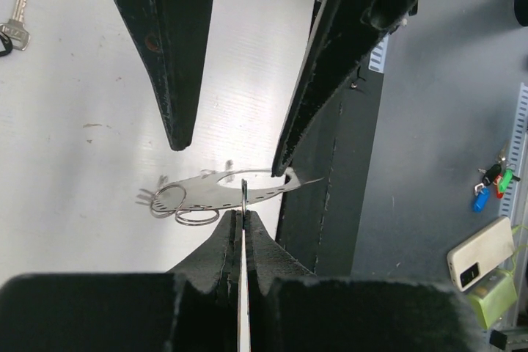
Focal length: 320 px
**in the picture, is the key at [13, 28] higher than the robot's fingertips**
Yes.

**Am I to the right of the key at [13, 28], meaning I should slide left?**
Yes.

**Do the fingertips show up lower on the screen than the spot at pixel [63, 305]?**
No.

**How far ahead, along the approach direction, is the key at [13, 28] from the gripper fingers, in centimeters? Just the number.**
21

